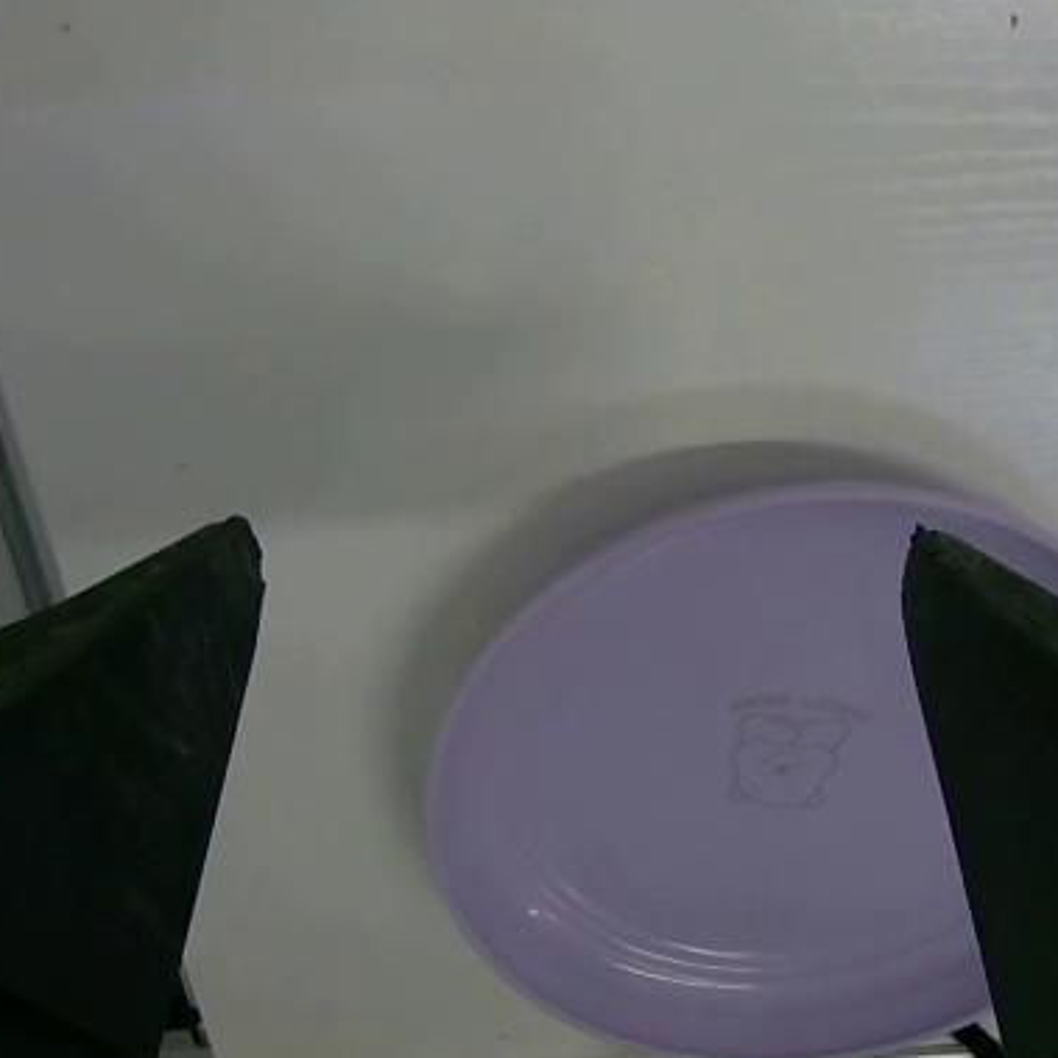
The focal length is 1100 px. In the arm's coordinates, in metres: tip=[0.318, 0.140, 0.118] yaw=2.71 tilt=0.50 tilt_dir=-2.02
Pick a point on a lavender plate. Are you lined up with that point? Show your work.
Lavender plate: pixel (693, 836)
Spot straight below the gripper: (601, 326)
Error right in the image ≈ 0.024 m
Error up in the image ≈ -0.155 m
Image right, in the arm's axes = (cos(yaw), sin(yaw)) = (cos(2.71), sin(2.71)) = (-0.908, 0.418)
Image up, in the arm's axes = (-sin(yaw), cos(yaw)) = (-0.418, -0.908)
Move = error right × image right + error up × image up = 0.024 × (-0.908, 0.418) + (-0.155) × (-0.418, -0.908) = (0.043, 0.151) m
New position = tip + move = (0.318, 0.140) + (0.043, 0.151) = (0.361, 0.291) m
Length of the move = √(0.043² + 0.151²) = 0.157 m
Lined up (within 0.02 m)? 0.157 ≥ 0.02, so no
